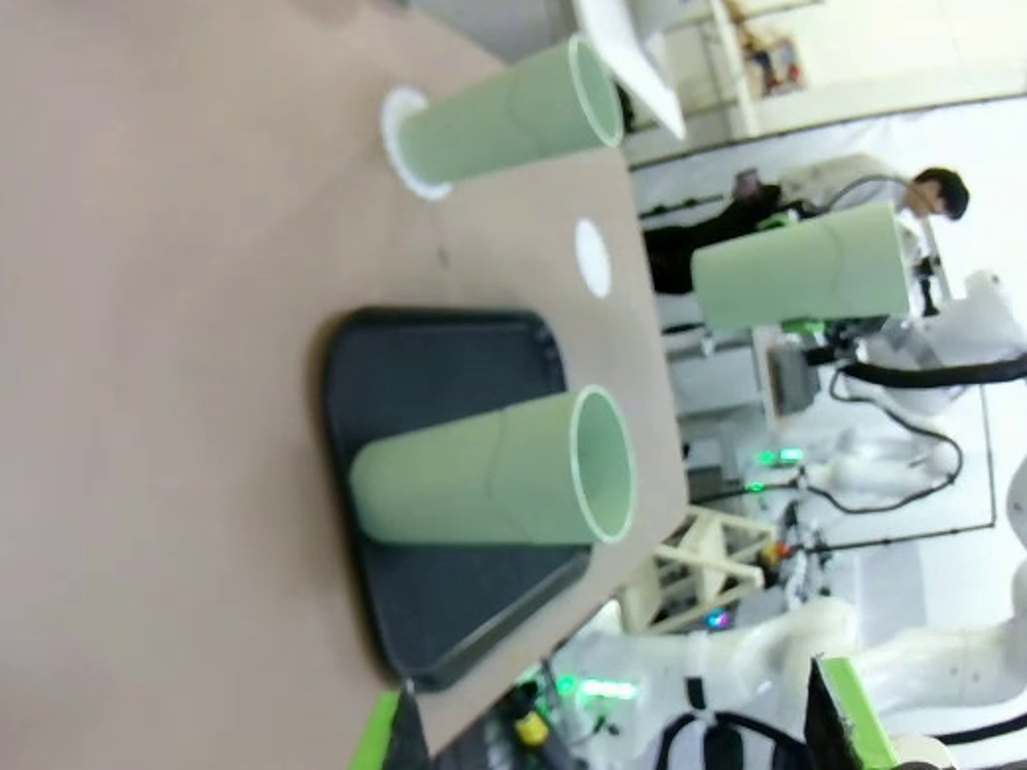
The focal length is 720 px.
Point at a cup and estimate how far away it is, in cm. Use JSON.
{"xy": [527, 473], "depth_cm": 36.7}
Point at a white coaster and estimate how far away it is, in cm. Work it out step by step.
Position in the image: (588, 243)
Endpoints: (585, 218), (600, 295)
Size in the image = sqrt((600 - 585)**2 + (295 - 218)**2) = 78 px
Real size ~ 10.0 cm
Depth = focal length * real size / size in the image = 720 * 10.0 / 78 = 92.3 cm
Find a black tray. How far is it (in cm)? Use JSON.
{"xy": [405, 371], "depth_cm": 50.4}
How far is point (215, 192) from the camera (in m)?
0.360
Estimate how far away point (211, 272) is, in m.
0.354
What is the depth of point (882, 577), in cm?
253.2
